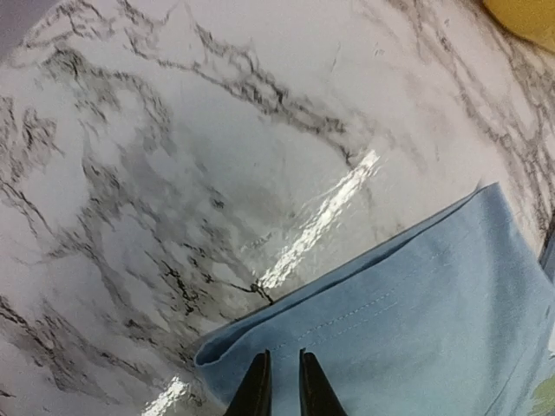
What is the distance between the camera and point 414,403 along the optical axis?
0.385 feet

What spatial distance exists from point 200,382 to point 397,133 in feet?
0.465

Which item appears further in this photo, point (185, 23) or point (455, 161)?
point (455, 161)

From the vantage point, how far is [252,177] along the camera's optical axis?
0.114m

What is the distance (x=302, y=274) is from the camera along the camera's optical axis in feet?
0.381

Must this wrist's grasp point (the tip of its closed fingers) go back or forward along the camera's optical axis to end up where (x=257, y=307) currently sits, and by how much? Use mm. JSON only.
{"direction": "forward", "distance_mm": 20}

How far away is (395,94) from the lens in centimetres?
12.6

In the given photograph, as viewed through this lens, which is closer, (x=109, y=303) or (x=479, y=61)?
(x=109, y=303)

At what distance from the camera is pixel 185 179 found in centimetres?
10.9

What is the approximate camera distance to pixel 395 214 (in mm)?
124

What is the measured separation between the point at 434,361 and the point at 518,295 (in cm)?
7.2

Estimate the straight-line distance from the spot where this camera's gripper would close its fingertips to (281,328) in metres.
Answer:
0.017

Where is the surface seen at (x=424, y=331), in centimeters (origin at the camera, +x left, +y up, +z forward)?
(-6.6, -5.5, 11.9)

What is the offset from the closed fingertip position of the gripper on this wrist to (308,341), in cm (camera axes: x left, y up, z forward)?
(-0.9, 0.4, 1.3)

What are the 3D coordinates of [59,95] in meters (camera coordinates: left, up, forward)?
(0.102, 0.054, 0.099)

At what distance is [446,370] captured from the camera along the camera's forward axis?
0.122 m

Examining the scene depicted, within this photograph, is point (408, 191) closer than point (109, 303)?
No

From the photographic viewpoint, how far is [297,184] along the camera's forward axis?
0.117m

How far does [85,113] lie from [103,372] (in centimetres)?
11.4

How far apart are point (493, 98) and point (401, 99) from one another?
0.077 m

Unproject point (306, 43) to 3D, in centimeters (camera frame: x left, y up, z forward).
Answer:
(-1.1, 7.8, 11.9)

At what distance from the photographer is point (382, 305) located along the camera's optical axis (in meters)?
0.115

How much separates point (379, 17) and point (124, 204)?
15.4cm

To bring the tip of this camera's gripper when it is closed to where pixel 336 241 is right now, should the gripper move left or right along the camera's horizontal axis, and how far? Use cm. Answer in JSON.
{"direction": "right", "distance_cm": 2.1}

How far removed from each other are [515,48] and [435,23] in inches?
3.44
